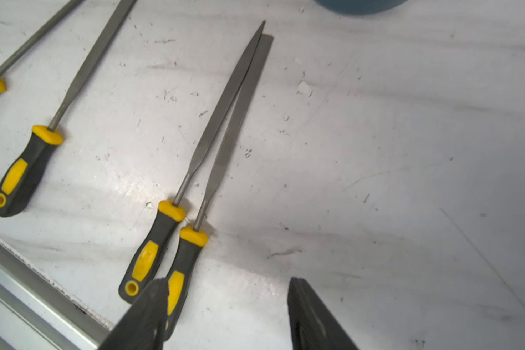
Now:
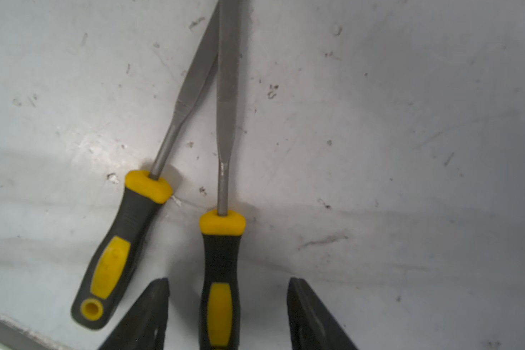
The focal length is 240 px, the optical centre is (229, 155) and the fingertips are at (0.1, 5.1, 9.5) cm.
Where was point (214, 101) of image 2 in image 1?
[213, 159]
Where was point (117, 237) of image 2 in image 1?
[151, 241]
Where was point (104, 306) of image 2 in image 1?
[139, 286]
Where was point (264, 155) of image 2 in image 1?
[243, 192]
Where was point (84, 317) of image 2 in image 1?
[126, 293]
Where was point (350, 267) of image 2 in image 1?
[304, 273]
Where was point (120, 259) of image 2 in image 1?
[152, 255]
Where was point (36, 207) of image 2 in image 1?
[102, 222]
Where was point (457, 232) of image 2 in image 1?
[379, 250]
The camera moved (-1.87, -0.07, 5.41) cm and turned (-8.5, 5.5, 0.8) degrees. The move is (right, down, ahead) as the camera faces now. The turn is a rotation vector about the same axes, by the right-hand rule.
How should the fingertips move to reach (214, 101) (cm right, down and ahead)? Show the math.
Match in image 1: (213, 159)
Lens distortion: small
With the camera's turn undone = (213, 159) rotated by (8.5, -5.5, -0.8) degrees = (189, 123)
Shift in x = 189 - 214 = -25 px
Pixels from centre = 189 - 229 = -40 px
Depth = (focal length * move right - pixels from centre * move ahead) / shift = (240 * (-1.87) - (-40) * 5.41) / (-25) = (-448.8 - (-216.4)) / (-25) = -232.4 / (-25) = 9.3 cm
Right of the camera = (x - centre x) * depth / focal length = (214 - 229) * 9.3 / 240 = -0.6 cm
Down from the camera = (y - centre y) * depth / focal length = (101 - 155) * 9.3 / 240 = -2.1 cm
From the fingertips = (right, down, depth) - fingertips = (-0.6, -2.1, 9.3) - (0.1, 5.1, 9.5) = (-0.7, -7.2, -0.2) cm
Would the fingertips close on that exact spot? no
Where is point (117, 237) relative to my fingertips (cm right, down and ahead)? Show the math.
Match in image 1: (151, 241)
Lens distortion: small, but non-square pixels can throw off triangulation
Estimated depth ~ 8.5 cm
Right of the camera ~ -4.0 cm
Down from the camera ~ 2.7 cm
From the fingertips = (right, down, depth) - fingertips = (-4.0, 2.7, 8.5) - (0.1, 5.1, 9.5) = (-4.1, -2.4, -1.0) cm
Would the fingertips close on that exact spot? no
